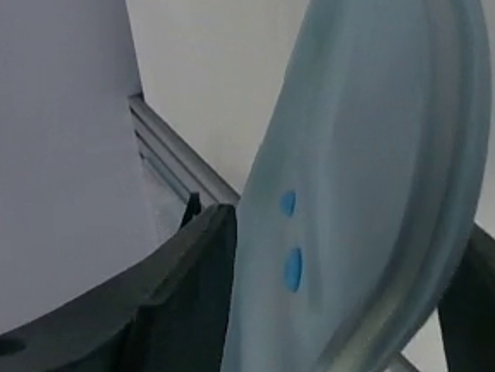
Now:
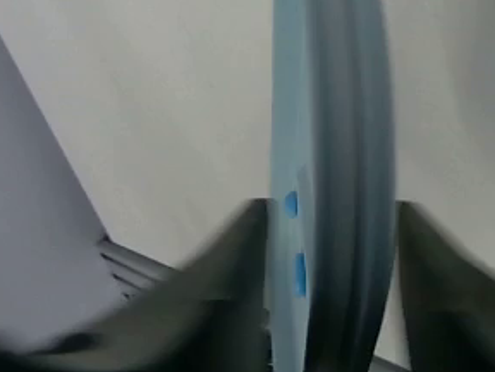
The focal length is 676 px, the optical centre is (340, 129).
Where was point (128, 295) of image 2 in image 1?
[143, 155]
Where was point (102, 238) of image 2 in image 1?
[136, 94]
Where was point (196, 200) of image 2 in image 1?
[242, 101]
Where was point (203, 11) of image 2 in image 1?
out of view
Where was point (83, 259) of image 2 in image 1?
[111, 106]
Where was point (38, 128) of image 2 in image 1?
out of view
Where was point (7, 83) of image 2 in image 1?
out of view
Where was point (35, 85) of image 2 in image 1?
out of view
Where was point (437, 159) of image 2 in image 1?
out of view
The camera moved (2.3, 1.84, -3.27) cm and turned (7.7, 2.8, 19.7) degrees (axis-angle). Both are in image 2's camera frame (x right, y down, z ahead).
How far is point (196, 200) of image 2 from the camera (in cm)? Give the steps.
Match in image 1: (242, 101)
Lens distortion: small
With the camera's turn undone = (242, 101) rotated by (-7.7, -2.8, -19.7) degrees = (220, 231)
Parallax in y = 231 - 200 = 31 px
Pixels from centre = 231 - 129 = 102 px
Depth = (focal length × move down - pixels from centre × move ahead) / parallax = (676 × 1.84 - 102 × (-3.27)) / 31 = (1243.84 - (-333.54)) / 31 = 1577.38 / 31 = 50.9 cm
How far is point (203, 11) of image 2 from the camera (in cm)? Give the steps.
Match in image 1: out of view, so can't triangulate
Estimated depth ≈ 36.7 cm
